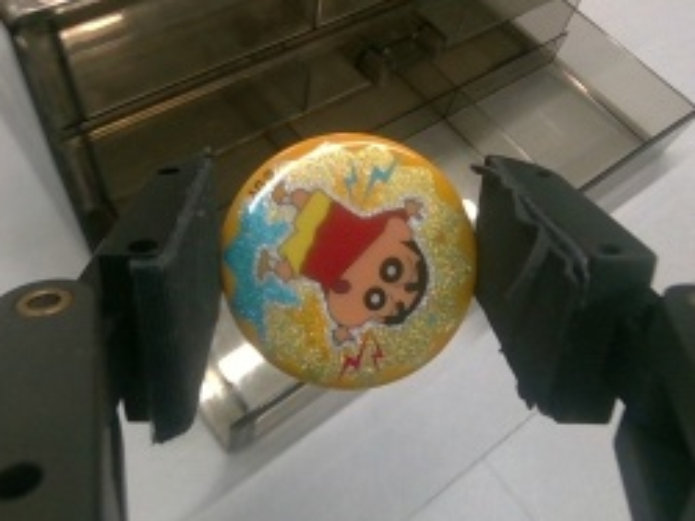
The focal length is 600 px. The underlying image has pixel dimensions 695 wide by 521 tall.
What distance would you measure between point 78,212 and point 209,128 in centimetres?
4.5

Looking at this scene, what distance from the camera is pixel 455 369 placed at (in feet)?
0.67

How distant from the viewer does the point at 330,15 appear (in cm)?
17.6

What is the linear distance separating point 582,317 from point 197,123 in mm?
125

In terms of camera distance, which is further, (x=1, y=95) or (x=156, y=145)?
(x=1, y=95)

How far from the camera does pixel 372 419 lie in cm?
19.0

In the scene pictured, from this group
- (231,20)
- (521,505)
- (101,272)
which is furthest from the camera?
(521,505)

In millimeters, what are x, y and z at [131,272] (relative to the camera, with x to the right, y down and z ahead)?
(-28, 2, 76)

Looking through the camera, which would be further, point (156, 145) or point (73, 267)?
point (73, 267)

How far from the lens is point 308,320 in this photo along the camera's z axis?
0.315 ft

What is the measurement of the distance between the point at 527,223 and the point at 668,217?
0.20m

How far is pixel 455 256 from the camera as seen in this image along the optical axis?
10.0cm

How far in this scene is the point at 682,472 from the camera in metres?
0.07

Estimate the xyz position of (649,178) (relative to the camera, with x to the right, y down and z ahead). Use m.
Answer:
(0.130, -0.035, 0.267)

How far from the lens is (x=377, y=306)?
0.318ft

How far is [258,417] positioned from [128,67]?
0.09 m

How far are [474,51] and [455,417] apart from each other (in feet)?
0.49

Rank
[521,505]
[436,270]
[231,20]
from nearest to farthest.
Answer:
[436,270] → [231,20] → [521,505]

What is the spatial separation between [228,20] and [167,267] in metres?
0.10

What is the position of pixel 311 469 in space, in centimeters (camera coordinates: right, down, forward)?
(-1.1, 6.2, 17.8)

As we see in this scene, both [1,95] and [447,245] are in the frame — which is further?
[1,95]

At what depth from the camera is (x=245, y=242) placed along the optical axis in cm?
9.7

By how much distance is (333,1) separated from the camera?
172 millimetres
